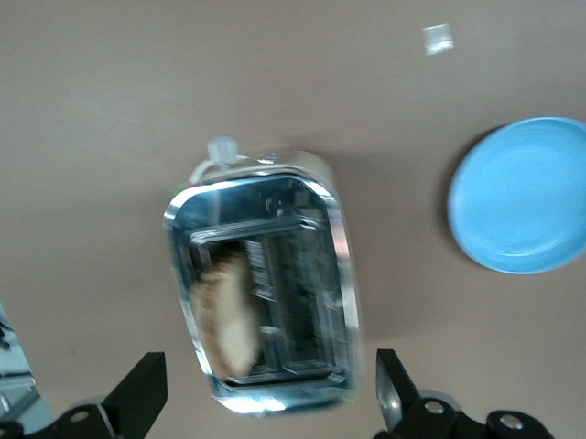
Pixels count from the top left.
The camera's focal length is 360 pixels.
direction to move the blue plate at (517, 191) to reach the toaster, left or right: left
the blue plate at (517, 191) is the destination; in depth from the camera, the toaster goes farther
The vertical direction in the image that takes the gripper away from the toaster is down.
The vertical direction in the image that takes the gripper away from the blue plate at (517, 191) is down.
